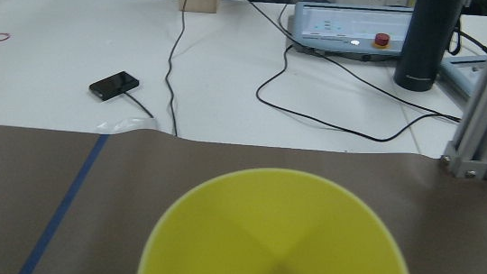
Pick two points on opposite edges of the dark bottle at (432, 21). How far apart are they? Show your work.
True span ≈ 7.0 cm
Edges: (412, 14), (453, 30)
Span in pixels = √((453 − 412)² + (30 − 14)²) = 44 px
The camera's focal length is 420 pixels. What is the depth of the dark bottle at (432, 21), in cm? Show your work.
Distance from the camera = focal length × true span ÷ span in pixels = 420 × 7.0 ÷ 44 = 66.8 cm
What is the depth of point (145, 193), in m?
0.400
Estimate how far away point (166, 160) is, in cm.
43.8
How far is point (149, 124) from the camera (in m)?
0.652
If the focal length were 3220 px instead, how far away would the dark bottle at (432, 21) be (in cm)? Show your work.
Distance from the camera = focal length × true span ÷ span in pixels = 3220 × 7.0 ÷ 44 = 512.3 cm
